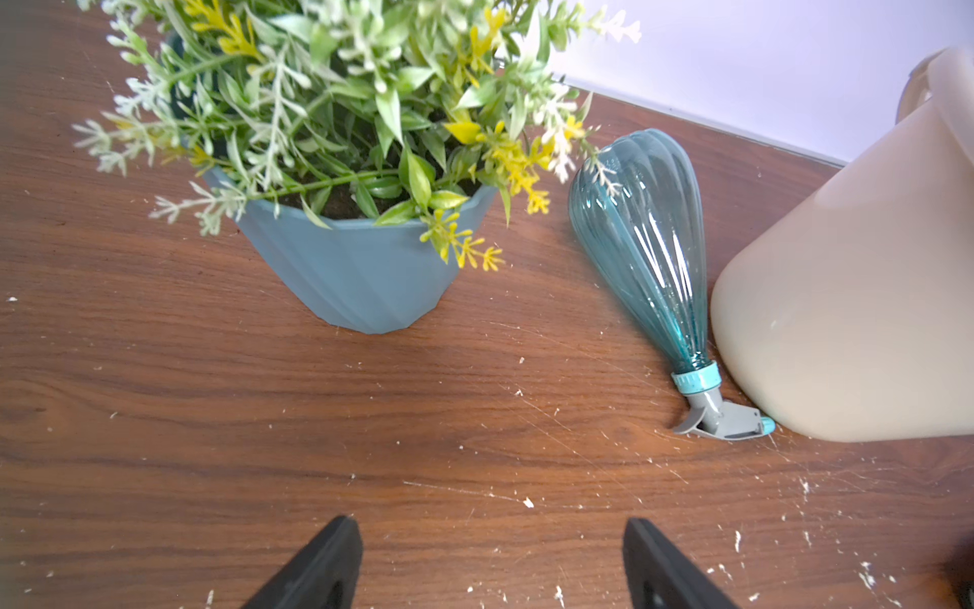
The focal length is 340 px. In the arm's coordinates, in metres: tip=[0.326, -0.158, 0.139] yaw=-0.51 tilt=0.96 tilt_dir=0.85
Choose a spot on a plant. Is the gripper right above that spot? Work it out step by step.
Plant: at (387, 102)
Going straight down, the gripper lands at: (428, 516)
Gap right in the image ~ -0.040 m
Gap up in the image ~ 0.098 m
Image right, in the arm's axes = (cos(yaw), sin(yaw)) = (cos(-0.51), sin(-0.51)) = (0.873, -0.488)
Image up, in the arm's axes = (-sin(yaw), cos(yaw)) = (0.488, 0.873)
Move = gap right * image right + gap up * image up = -0.040 * (0.873, -0.488) + 0.098 * (0.488, 0.873) = (0.013, 0.105) m
Goal = tip + move = (0.326, -0.158) + (0.013, 0.105) = (0.339, -0.053) m
Length of the move = sqrt(0.013**2 + 0.105**2) = 0.106 m
Lined up (within 0.02 m)? 0.106 >= 0.02, so no
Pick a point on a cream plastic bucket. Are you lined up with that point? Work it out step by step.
Cream plastic bucket: at (843, 303)
Going straight down, the gripper lands at: (428, 516)
Gap right in the image ~ 0.225 m
Gap up in the image ~ 0.105 m
Image right, in the arm's axes = (cos(yaw), sin(yaw)) = (cos(-0.51), sin(-0.51)) = (0.873, -0.488)
Image up, in the arm's axes = (-sin(yaw), cos(yaw)) = (0.488, 0.873)
Move = gap right * image right + gap up * image up = 0.225 * (0.873, -0.488) + 0.105 * (0.488, 0.873) = (0.248, -0.018) m
Goal = tip + move = (0.326, -0.158) + (0.248, -0.018) = (0.574, -0.176) m
Length of the move = sqrt(0.248**2 + (-0.018)**2) = 0.249 m
Lined up (within 0.02 m)? 0.249 >= 0.02, so no
